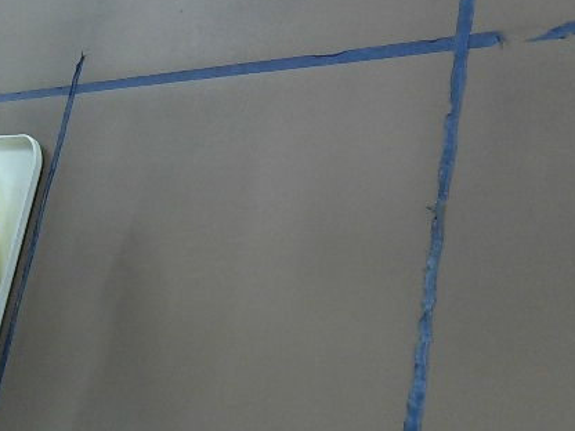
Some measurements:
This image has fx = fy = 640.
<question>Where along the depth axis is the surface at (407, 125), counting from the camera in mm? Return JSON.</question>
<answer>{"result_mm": 417}</answer>
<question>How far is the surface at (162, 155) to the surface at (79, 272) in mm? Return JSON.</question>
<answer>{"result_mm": 130}</answer>
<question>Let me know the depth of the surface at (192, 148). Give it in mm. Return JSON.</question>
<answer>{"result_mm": 520}</answer>
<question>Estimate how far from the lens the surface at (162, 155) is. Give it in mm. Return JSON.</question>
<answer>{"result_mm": 538}</answer>
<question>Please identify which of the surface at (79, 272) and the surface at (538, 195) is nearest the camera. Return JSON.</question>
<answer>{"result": "surface at (538, 195)"}</answer>
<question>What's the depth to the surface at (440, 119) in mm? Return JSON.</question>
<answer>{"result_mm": 405}</answer>
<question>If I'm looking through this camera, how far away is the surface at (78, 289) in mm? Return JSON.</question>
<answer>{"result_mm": 556}</answer>
